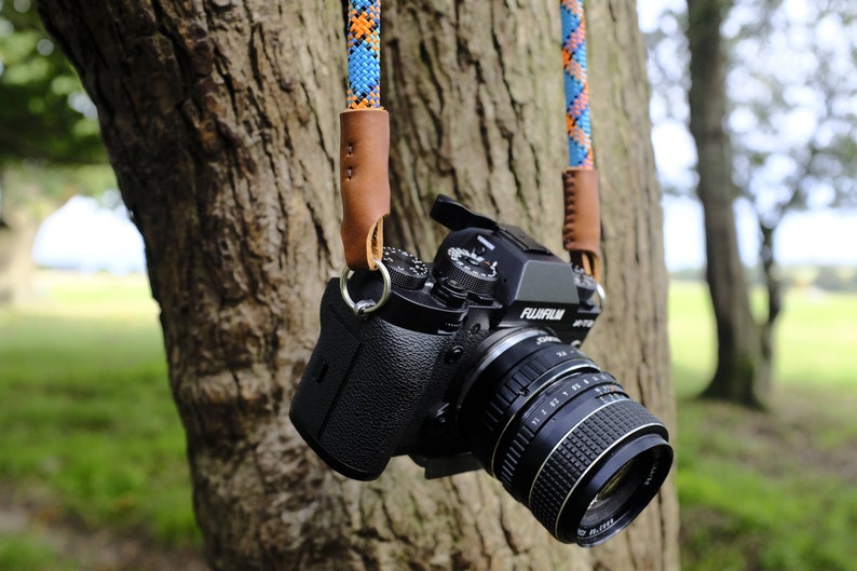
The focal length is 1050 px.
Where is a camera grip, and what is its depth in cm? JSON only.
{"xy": [361, 388], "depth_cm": 40.4}
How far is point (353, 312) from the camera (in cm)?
40.0
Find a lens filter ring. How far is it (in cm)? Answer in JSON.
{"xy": [598, 468], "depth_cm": 39.4}
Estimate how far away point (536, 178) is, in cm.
52.1
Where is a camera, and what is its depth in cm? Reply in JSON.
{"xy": [480, 380], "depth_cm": 42.8}
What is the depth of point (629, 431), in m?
0.395
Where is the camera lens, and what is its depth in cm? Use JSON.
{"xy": [561, 435], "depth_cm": 40.0}
